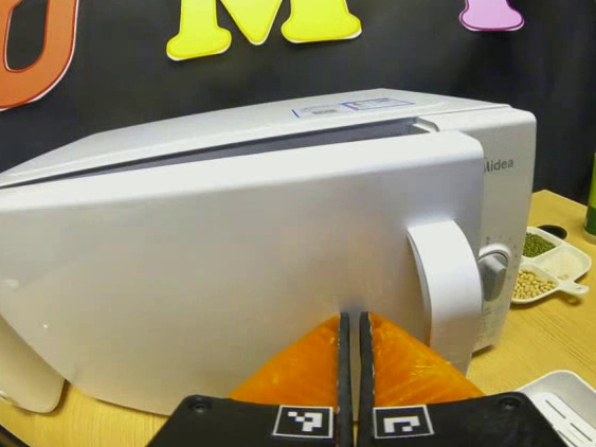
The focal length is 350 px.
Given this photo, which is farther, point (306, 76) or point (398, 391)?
point (306, 76)

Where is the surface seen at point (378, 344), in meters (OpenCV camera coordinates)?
(0.028, 0.053, 0.117)

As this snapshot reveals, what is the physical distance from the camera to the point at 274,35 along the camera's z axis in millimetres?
507

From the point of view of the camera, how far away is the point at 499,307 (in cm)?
23.3

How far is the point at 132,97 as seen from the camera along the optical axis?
0.496m

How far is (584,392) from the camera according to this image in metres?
0.163

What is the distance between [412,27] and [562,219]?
499 millimetres

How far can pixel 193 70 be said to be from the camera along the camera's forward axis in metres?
0.503

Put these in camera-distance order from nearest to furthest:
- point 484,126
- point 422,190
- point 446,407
point 446,407 → point 422,190 → point 484,126

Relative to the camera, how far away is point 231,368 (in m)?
0.165

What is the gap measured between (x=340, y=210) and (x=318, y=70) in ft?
1.681

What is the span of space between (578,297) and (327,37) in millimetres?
611

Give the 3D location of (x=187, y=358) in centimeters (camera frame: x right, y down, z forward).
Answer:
(-6.1, 8.2, 16.1)

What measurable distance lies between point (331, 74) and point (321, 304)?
0.529 m

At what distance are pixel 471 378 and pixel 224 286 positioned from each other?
0.249m

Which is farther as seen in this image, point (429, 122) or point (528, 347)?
point (528, 347)

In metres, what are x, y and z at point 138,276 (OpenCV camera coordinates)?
(-0.071, 0.029, 0.136)

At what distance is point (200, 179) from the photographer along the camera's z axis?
0.122 m

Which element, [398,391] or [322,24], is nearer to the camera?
[398,391]

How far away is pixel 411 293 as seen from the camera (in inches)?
5.85

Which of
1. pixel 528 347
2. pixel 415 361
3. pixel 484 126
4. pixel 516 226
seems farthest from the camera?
pixel 528 347

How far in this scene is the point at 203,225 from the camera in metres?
0.127

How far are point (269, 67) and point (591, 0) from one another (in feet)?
2.791
